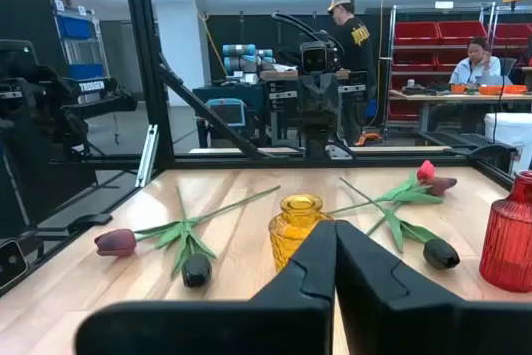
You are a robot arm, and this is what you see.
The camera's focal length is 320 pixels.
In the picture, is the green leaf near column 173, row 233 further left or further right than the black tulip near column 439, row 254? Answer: left
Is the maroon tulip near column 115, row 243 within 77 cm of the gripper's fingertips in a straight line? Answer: yes
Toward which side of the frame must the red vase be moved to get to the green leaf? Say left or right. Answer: left
